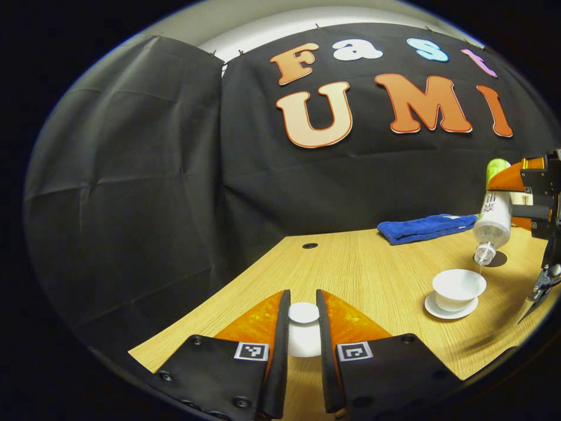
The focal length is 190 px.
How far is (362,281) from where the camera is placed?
35.8 cm

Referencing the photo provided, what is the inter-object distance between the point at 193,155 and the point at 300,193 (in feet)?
1.55

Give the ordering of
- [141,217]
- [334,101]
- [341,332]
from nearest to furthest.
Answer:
[341,332] → [141,217] → [334,101]

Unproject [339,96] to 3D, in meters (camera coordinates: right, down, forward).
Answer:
(0.221, -0.522, 0.589)

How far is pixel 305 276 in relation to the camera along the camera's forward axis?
1.448 feet

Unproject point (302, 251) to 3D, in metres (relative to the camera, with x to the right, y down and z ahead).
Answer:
(0.076, 0.166, 0.642)

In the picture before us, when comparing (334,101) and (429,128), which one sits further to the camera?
(334,101)

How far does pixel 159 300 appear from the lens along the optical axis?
17.30 inches

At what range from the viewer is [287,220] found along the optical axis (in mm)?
849

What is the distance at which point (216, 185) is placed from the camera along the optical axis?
0.75 metres

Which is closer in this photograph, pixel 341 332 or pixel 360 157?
pixel 341 332

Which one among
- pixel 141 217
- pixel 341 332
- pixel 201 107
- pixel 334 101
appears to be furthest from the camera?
pixel 201 107

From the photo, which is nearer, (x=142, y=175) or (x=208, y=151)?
(x=142, y=175)

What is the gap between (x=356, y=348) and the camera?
58mm

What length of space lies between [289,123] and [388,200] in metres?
0.54

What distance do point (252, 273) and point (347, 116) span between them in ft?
2.32

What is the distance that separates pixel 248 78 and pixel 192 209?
0.80 m

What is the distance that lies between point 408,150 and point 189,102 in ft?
3.03

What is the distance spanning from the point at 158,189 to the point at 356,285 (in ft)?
2.05

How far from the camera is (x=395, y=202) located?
0.62 meters

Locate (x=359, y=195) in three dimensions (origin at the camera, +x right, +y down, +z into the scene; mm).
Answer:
(306, -70, 682)

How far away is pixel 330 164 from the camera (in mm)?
698

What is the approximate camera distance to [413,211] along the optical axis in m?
0.59
